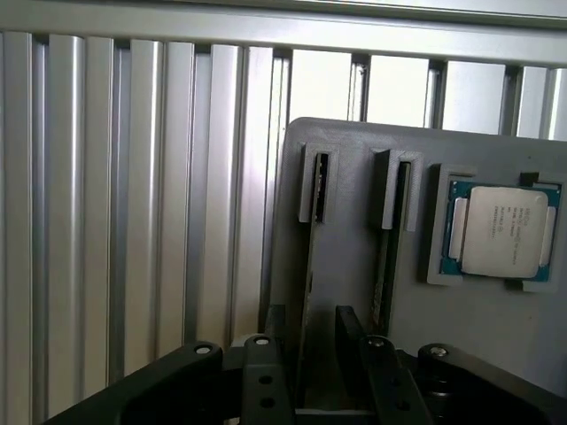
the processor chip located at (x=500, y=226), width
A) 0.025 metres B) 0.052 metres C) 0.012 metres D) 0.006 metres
B
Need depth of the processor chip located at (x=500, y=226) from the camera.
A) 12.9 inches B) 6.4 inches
B
